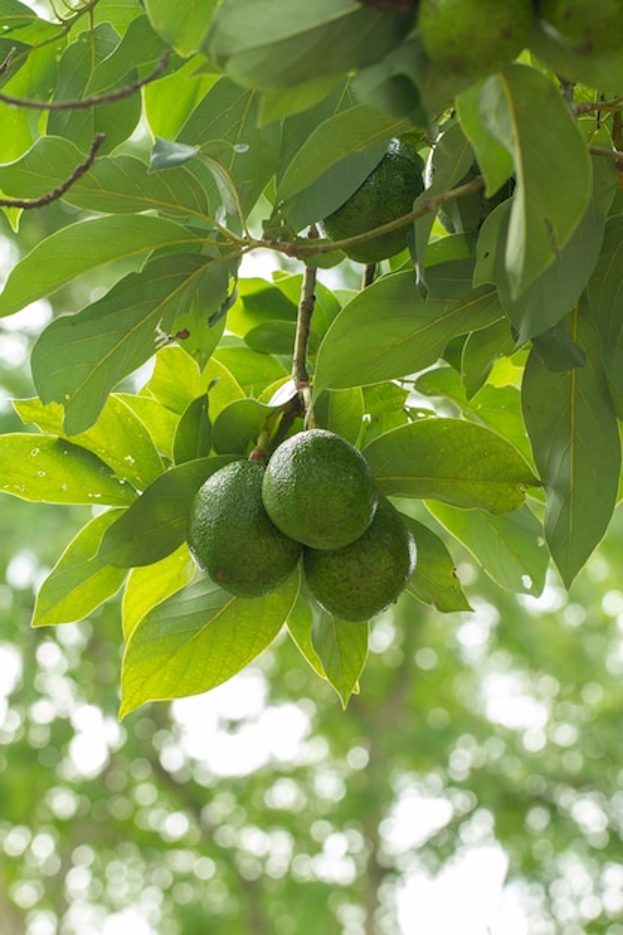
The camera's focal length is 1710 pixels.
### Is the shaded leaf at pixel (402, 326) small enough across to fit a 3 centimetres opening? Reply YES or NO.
NO.

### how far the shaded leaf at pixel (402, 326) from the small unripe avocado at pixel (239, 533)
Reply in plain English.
Just about 18.8 centimetres.

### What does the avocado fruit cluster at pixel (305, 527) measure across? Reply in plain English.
It measures about 15.5 centimetres.

